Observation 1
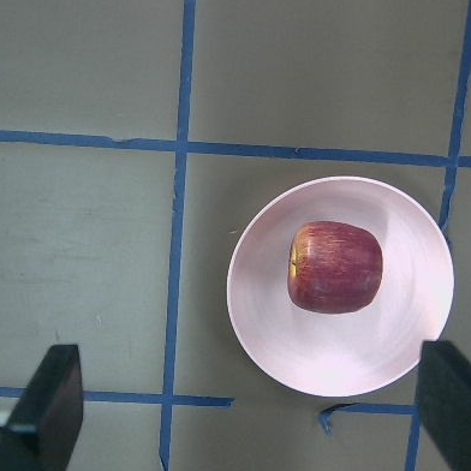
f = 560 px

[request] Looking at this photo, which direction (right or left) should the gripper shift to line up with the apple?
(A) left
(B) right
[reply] (B) right
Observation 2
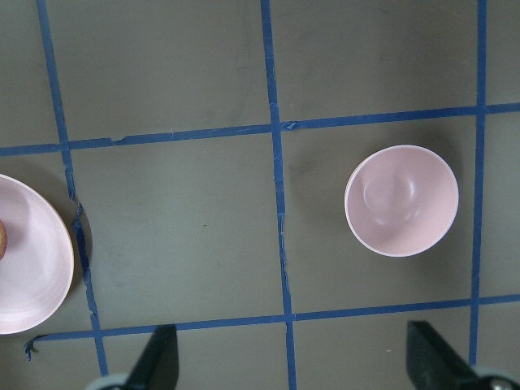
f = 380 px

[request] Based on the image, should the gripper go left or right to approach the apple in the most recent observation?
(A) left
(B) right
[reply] (A) left
